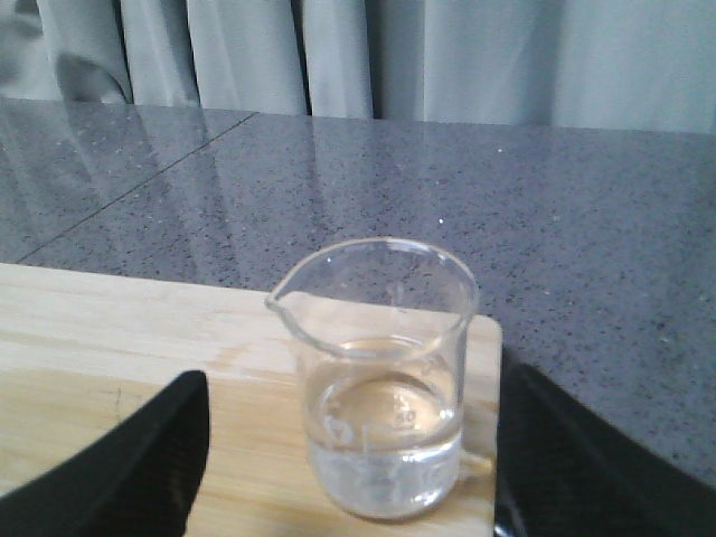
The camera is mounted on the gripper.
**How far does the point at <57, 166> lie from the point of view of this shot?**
about 17.6in

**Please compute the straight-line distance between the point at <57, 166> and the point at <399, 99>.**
about 11.8in

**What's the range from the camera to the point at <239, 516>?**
about 5.9in

